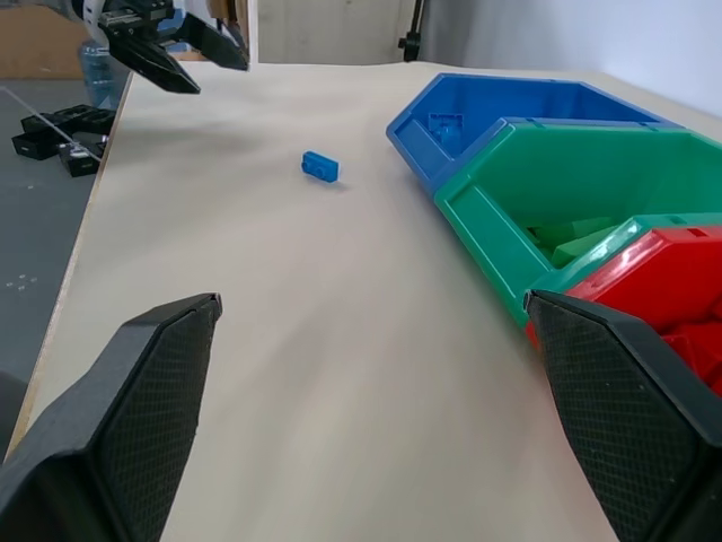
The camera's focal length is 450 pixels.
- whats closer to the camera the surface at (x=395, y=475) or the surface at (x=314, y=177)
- That would be the surface at (x=395, y=475).
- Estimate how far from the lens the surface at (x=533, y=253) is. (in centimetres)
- Around 21.4 cm.
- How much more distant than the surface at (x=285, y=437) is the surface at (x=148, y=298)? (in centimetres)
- The surface at (x=148, y=298) sits 5.8 cm further back.
